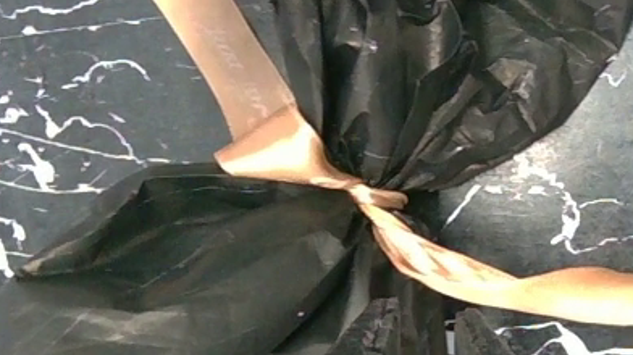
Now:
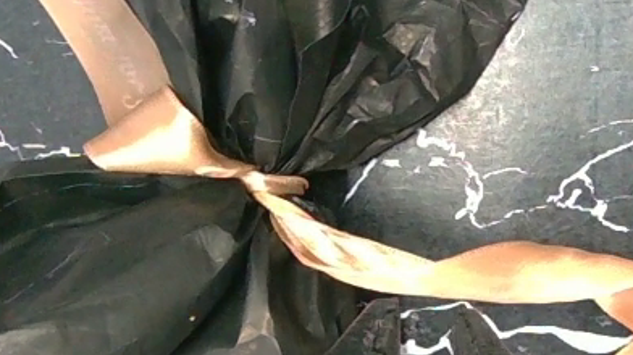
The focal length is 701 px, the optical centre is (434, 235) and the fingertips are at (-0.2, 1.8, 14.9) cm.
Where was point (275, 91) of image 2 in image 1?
[387, 112]
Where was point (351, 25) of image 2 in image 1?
[461, 57]
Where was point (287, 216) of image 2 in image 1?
[388, 227]
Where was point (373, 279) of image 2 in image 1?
[463, 291]
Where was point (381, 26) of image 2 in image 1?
[486, 60]
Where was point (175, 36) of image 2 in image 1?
[304, 58]
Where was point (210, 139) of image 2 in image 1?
[326, 152]
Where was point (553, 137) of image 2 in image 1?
out of view
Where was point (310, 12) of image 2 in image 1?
[423, 42]
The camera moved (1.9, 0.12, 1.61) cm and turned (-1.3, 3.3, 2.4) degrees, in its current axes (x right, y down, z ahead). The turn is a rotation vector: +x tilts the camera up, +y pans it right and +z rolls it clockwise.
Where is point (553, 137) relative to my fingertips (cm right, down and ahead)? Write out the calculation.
Same point in image 1: out of view, so can't triangulate
Depth by eye ~ 20.9 cm
Right of the camera = (x - centre x) * depth / focal length = (553 - 434) * 20.9 / 701 = 3.5 cm
Down from the camera = (y - centre y) * depth / focal length = (137 - 235) * 20.9 / 701 = -2.9 cm
From the fingertips = (right, down, depth) - fingertips = (3.5, -2.9, 20.9) - (-0.2, 1.8, 14.9) = (3.7, -4.7, 6.0) cm
Would closing now pinch that exact spot? no
